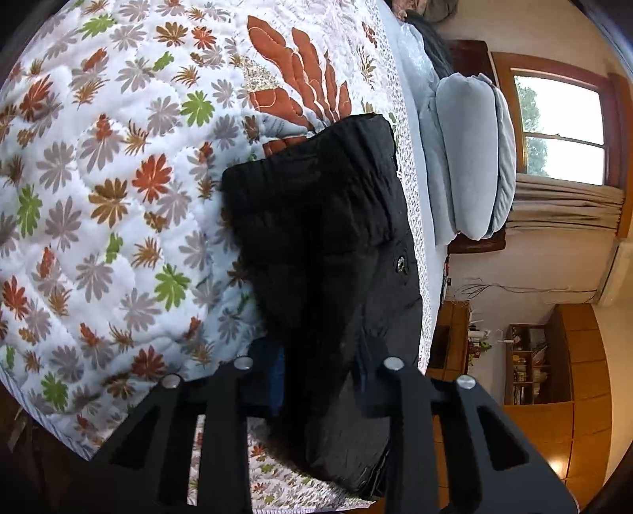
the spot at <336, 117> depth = 16.9 centimetres
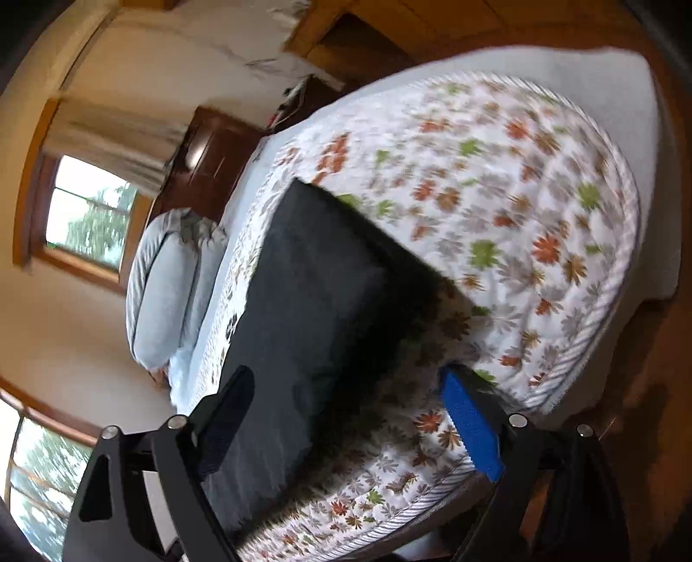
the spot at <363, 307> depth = 11.7 centimetres
